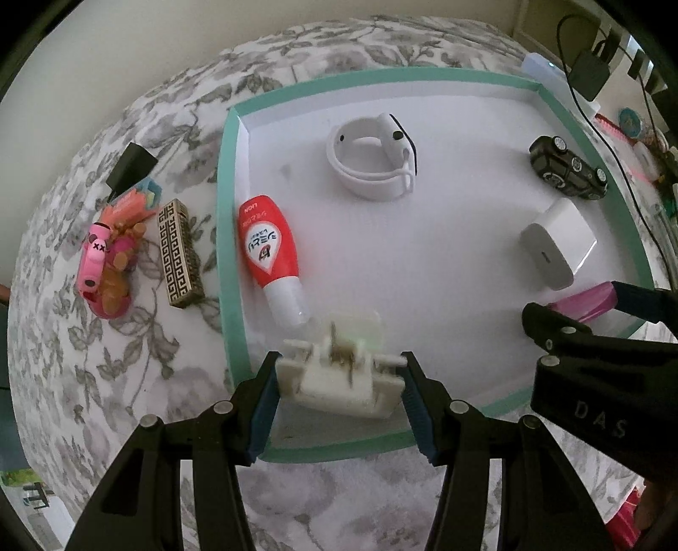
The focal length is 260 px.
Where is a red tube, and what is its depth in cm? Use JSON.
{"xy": [267, 240], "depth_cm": 12.9}
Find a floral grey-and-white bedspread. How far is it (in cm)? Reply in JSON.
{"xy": [349, 504], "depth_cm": 11.4}
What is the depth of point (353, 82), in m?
0.154
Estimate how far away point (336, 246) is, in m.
0.146
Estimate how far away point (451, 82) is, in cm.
15.4
